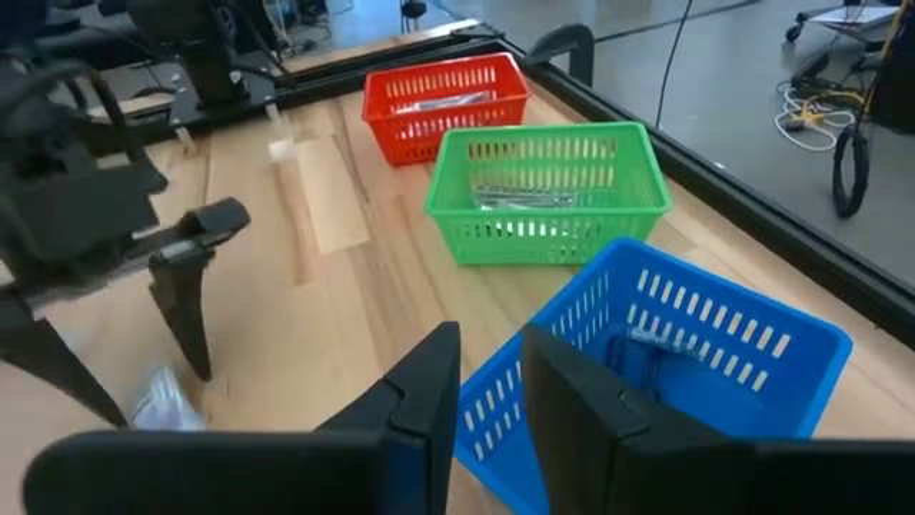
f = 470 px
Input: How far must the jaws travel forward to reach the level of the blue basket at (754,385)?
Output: 10.2 cm.
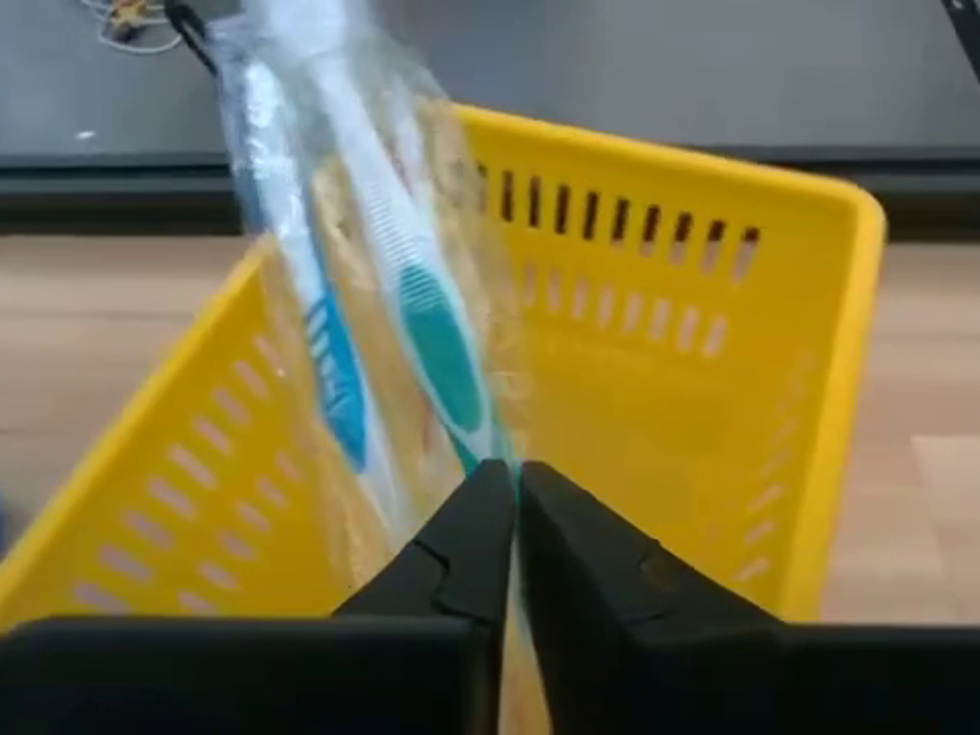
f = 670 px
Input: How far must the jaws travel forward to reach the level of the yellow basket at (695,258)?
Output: 5.5 cm.
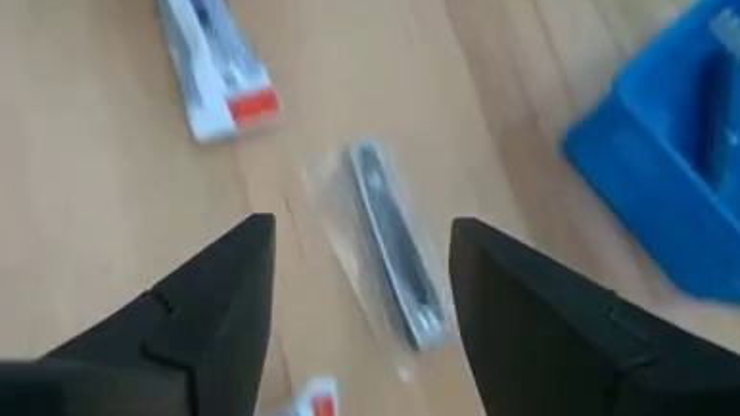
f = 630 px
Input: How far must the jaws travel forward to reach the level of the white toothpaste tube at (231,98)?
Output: 12.4 cm.
